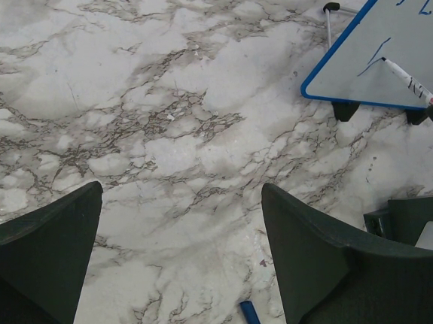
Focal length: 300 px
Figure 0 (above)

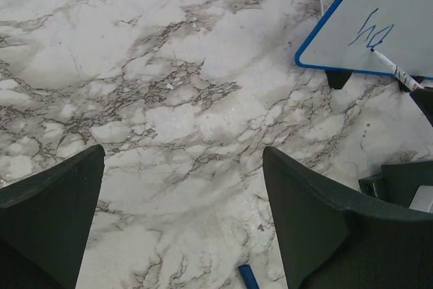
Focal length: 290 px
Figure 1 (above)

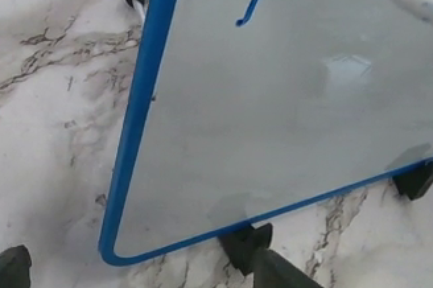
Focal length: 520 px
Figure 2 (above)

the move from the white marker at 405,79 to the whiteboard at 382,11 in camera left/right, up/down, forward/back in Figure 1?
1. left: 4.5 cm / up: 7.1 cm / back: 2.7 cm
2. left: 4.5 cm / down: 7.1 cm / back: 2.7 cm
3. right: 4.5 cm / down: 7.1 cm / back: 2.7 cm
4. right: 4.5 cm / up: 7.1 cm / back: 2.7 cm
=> 1
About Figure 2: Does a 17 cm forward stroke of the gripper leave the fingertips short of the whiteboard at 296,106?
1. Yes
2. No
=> 2
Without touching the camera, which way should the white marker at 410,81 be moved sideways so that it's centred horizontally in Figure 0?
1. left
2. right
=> 1
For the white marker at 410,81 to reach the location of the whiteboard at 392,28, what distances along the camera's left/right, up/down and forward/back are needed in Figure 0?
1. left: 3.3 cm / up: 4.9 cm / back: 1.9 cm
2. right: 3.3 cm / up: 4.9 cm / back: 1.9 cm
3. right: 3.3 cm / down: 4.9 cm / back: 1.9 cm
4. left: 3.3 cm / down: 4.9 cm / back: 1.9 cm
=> 1
